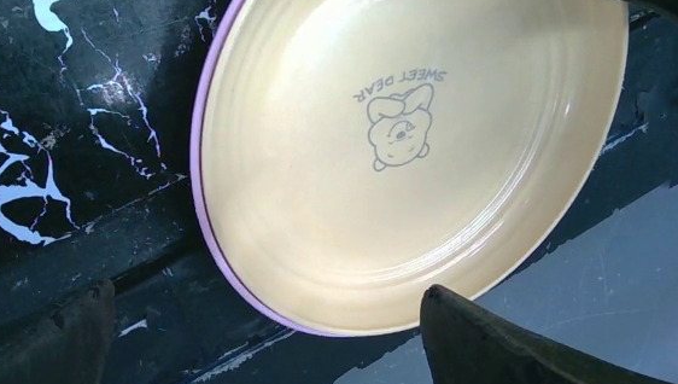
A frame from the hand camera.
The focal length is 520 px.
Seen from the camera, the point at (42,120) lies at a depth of 17.8 centimetres.
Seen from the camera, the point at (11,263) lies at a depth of 18.9 centimetres.
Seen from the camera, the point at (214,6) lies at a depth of 19.7 centimetres.
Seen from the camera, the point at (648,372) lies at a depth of 49.8 centimetres.
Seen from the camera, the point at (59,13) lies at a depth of 17.1 centimetres.
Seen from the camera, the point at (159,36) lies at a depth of 19.0 centimetres.
